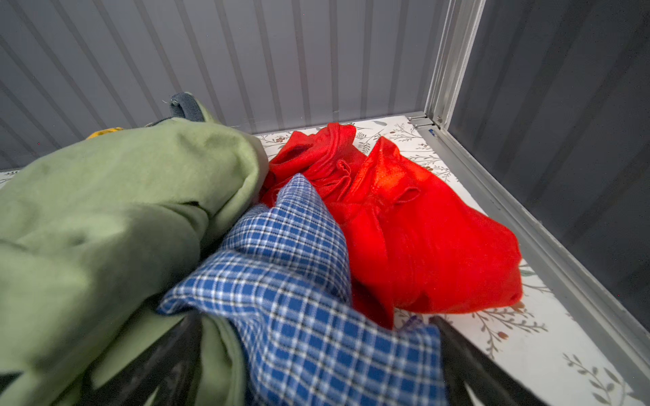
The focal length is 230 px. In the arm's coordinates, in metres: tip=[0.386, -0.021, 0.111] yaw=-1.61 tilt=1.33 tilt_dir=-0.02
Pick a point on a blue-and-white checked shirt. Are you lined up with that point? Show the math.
Blue-and-white checked shirt: pixel (274, 279)
Going straight down, the gripper lands at: (311, 328)
Offset right in the image ≈ -0.010 m
Offset up in the image ≈ 0.004 m
Image right, in the arm's axes = (cos(yaw), sin(yaw)) = (cos(-1.61), sin(-1.61)) = (-0.039, -0.999)
Image up, in the arm's axes = (-sin(yaw), cos(yaw)) = (0.999, -0.039)
Move = offset right × image right + offset up × image up = -0.010 × (-0.039, -0.999) + 0.004 × (0.999, -0.039) = (0.004, 0.010) m
Target = tip + move = (0.386, -0.021) + (0.004, 0.010) = (0.390, -0.011) m
Length of the move = √(0.004² + 0.010²) = 0.011 m
Lined up (within 0.02 m)? 0.011 < 0.02, so yes
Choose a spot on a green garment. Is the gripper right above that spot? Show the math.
Green garment: pixel (116, 210)
Going straight down, the gripper lands at: (311, 328)
Offset right in the image ≈ -0.070 m
Offset up in the image ≈ 0.025 m
Image right, in the arm's axes = (cos(yaw), sin(yaw)) = (cos(-1.61), sin(-1.61)) = (-0.039, -0.999)
Image up, in the arm's axes = (-sin(yaw), cos(yaw)) = (0.999, -0.039)
Move = offset right × image right + offset up × image up = -0.070 × (-0.039, -0.999) + 0.025 × (0.999, -0.039) = (0.028, 0.069) m
Target = tip + move = (0.386, -0.021) + (0.028, 0.069) = (0.414, 0.048) m
Length of the move = √(0.028² + 0.069²) = 0.074 m
Lined up (within 0.02 m)? 0.074 ≥ 0.02, so no
